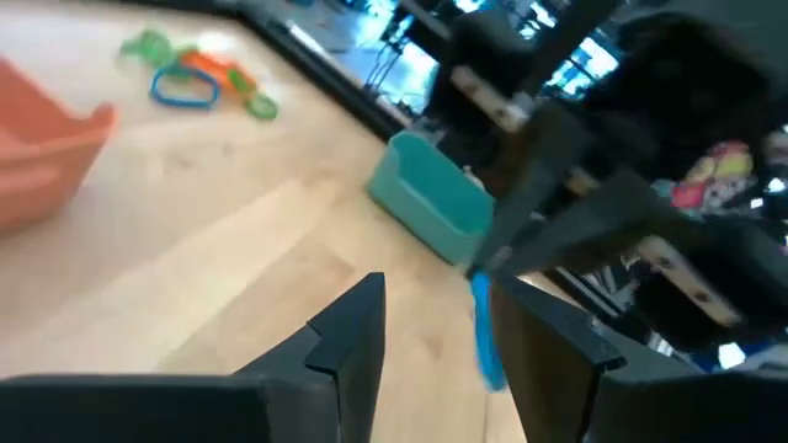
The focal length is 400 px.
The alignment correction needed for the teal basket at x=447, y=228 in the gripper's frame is 3.9cm right and 8.5cm down.
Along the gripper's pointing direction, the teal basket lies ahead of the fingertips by 28.1cm.
